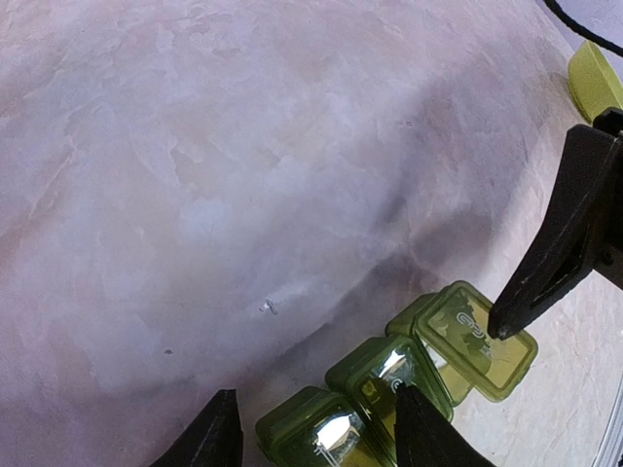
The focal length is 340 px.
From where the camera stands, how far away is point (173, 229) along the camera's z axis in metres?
0.106

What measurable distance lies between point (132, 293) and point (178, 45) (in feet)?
0.330

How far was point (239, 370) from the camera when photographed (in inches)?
4.09

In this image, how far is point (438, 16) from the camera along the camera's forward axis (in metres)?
0.203

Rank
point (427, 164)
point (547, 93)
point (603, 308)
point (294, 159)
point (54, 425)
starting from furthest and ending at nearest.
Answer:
point (547, 93) → point (603, 308) → point (427, 164) → point (294, 159) → point (54, 425)

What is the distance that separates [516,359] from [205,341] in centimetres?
10.2

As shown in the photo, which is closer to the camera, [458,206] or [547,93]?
[458,206]

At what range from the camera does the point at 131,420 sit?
0.087m

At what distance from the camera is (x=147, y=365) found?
93 millimetres

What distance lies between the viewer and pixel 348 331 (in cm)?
12.1

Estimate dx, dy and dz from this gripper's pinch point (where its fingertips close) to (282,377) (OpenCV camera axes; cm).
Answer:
(-1.1, -0.2, 1.4)

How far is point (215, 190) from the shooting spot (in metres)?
0.115

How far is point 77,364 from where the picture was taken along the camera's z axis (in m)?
0.084

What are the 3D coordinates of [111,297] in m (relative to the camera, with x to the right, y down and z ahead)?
(-0.063, 0.020, 0.094)

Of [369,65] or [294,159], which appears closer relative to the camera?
[294,159]

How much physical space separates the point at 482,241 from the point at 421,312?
2.89 inches

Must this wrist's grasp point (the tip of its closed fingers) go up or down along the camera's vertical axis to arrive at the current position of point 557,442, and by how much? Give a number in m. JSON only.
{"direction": "down", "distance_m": 0.087}

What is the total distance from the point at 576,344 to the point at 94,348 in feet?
0.891

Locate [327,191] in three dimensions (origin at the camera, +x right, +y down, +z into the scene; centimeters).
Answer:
(0.6, -1.7, 13.1)

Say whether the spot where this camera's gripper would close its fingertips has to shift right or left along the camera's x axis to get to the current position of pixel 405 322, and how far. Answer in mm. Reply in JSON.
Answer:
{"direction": "right", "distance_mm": 30}

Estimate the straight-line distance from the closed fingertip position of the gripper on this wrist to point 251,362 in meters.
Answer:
0.026

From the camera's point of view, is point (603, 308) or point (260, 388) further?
point (603, 308)

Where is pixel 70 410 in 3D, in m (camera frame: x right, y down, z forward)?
(-0.076, 0.055, 0.079)

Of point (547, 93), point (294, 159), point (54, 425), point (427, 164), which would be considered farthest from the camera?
point (547, 93)

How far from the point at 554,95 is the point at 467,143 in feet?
0.610

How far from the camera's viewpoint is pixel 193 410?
0.095 meters

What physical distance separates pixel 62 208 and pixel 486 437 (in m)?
0.205
